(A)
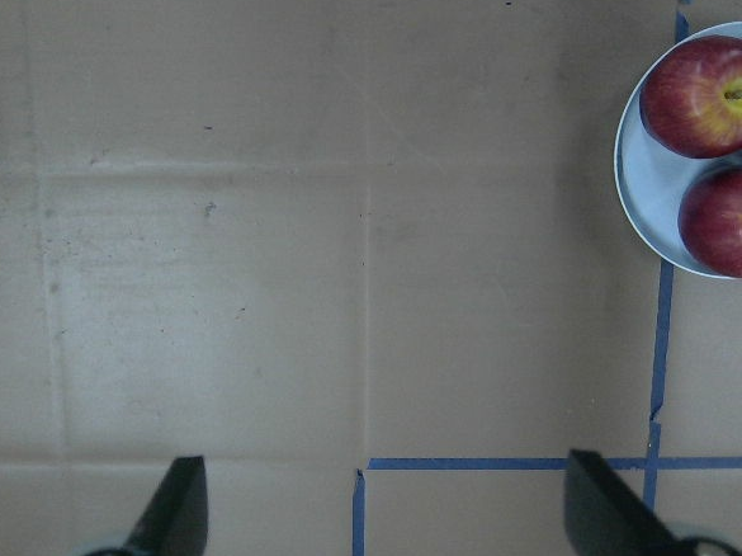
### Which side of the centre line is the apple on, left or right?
right

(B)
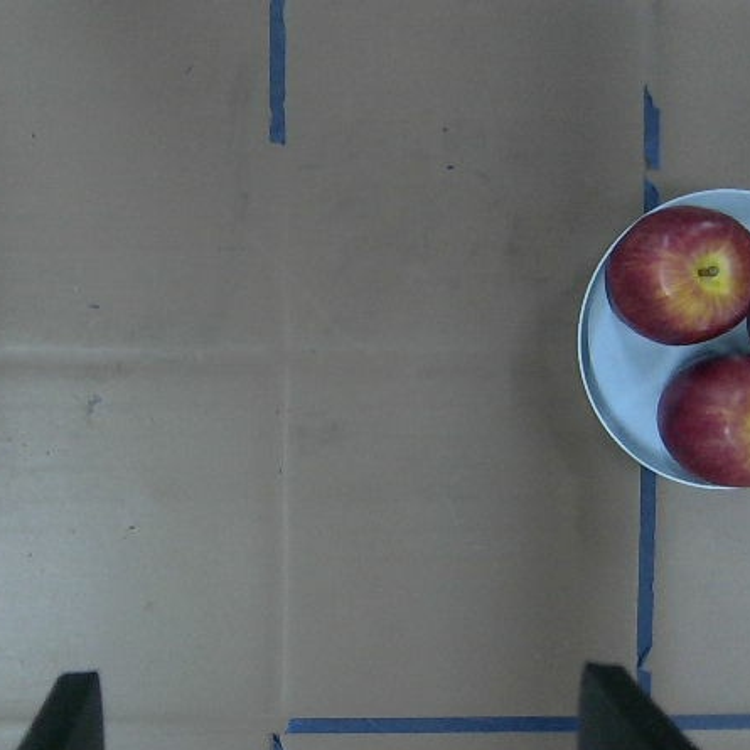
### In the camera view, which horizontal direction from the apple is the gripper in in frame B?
left

